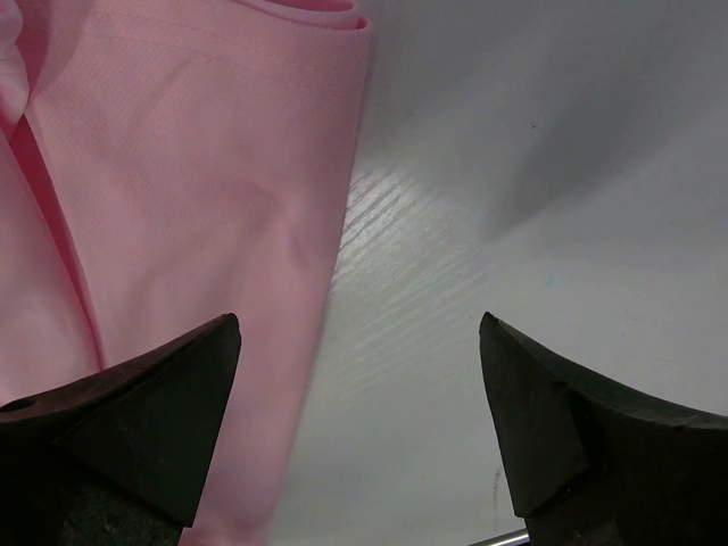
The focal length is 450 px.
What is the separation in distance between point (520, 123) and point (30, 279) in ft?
0.709

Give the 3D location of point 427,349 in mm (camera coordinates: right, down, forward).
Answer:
(25, 36, 207)

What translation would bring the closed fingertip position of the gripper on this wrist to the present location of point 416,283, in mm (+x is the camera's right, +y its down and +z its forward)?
(23, -13, 34)

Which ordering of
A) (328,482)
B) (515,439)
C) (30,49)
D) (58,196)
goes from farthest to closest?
(328,482), (58,196), (30,49), (515,439)

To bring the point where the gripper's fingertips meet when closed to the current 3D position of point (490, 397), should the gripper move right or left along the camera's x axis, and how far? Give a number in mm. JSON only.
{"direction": "right", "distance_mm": 41}

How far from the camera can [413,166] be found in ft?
0.502

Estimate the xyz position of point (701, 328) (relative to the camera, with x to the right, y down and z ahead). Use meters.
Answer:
(0.138, 0.024, 0.186)

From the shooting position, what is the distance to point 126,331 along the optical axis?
0.216 meters

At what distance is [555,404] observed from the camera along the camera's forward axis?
86 millimetres

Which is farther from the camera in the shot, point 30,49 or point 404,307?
point 404,307

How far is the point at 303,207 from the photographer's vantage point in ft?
0.545

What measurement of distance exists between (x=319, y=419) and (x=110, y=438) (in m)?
0.178

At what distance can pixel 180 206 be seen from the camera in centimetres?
17.0

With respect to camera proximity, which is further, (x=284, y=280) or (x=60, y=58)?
(x=284, y=280)

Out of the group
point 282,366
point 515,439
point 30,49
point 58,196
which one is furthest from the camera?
point 282,366

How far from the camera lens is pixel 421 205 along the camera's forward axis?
16.2 centimetres

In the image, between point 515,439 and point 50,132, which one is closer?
point 515,439

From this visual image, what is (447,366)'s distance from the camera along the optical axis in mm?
213

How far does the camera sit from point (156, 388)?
9.3 cm

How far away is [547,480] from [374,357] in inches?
5.02

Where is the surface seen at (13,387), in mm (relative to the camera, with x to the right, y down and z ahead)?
(-206, 67, 253)

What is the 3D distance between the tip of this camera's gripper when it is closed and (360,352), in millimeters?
65

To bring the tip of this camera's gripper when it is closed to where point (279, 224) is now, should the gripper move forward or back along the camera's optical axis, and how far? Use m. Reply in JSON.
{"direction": "forward", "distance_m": 0.022}

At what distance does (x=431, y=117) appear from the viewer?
0.143 m

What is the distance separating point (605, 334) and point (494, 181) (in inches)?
3.61

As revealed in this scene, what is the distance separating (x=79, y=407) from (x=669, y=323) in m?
0.206

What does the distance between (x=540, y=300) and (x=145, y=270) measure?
0.168 meters
